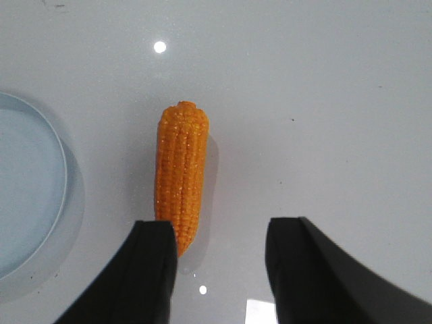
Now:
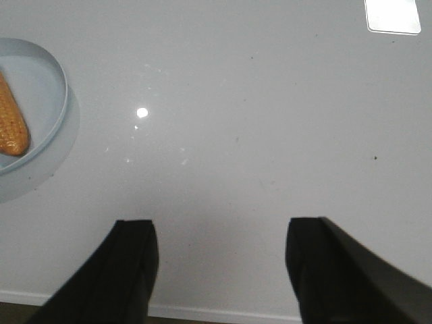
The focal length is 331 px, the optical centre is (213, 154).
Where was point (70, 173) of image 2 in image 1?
[75, 275]
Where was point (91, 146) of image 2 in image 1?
[97, 241]
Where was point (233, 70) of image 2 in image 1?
[267, 140]
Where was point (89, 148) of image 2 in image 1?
[95, 243]
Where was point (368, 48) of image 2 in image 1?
out of view
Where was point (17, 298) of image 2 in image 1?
out of view
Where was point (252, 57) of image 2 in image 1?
[291, 122]
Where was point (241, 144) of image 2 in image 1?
hidden
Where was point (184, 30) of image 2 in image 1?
[208, 78]
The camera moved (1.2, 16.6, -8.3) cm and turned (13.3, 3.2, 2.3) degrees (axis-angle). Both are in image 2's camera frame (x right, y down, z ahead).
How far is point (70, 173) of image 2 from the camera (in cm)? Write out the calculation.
Match in image 1: (75, 275)
Lens distortion: small
Corrected for the turn = (75, 275) rotated by (-13.3, -3.2, -2.3) degrees = (41, 384)
Parallax in y = 384 - 173 = 211 px
Pixels from centre = 384 - 154 = 230 px
Depth = (focal length * move down - pixels from centre * move ahead) / parallax = (331 * 16.6 - 230 * (-8.3)) / 211 = (5494.6 - (-1909)) / 211 = 7403.6 / 211 = 35.1 cm
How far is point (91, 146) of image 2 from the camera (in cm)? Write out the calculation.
Match in image 1: (97, 241)
Lens distortion: small
Corrected for the turn = (97, 241) rotated by (-13.3, -3.2, -2.3) degrees = (69, 339)
Parallax in y = 339 - 146 = 193 px
Pixels from centre = 339 - 154 = 185 px
Depth = (focal length * move down - pixels from centre * move ahead) / parallax = (331 * 16.6 - 185 * (-8.3)) / 193 = (5494.6 - (-1535.5)) / 193 = 7030.1 / 193 = 36.4 cm
